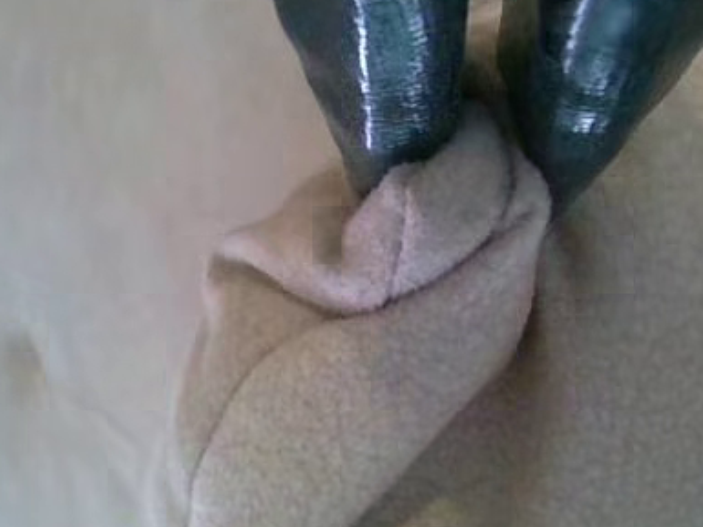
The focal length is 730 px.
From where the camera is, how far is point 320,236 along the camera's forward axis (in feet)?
0.278

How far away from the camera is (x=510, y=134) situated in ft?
0.258

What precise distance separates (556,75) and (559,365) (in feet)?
0.138

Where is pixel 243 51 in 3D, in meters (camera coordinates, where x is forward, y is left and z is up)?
(0.284, 0.041, 0.082)

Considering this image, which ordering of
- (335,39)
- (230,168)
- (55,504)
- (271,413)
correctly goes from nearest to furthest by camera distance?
(335,39) → (271,413) → (230,168) → (55,504)

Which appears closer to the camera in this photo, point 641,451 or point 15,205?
point 641,451

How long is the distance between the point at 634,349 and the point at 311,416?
4.5cm

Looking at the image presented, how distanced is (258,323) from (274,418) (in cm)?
1.2

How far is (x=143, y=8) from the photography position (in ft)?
1.124

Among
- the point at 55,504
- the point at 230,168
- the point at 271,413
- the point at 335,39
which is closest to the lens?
the point at 335,39

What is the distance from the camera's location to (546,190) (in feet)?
0.258

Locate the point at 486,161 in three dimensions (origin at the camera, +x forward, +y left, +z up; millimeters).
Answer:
(75, -14, 11)

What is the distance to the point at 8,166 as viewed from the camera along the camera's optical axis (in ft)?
1.585

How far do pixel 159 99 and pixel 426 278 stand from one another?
0.282 meters

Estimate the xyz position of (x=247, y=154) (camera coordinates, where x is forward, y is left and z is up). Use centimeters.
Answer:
(28.5, 4.0, 4.2)

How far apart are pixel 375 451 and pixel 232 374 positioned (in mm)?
20

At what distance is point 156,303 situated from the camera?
0.346m

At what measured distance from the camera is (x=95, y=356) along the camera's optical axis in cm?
40.3

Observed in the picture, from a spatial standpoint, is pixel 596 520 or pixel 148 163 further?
pixel 148 163

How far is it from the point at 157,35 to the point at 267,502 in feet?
0.949

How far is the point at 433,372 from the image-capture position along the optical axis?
8.1cm

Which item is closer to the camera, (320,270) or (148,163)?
(320,270)

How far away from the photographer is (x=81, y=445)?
430mm
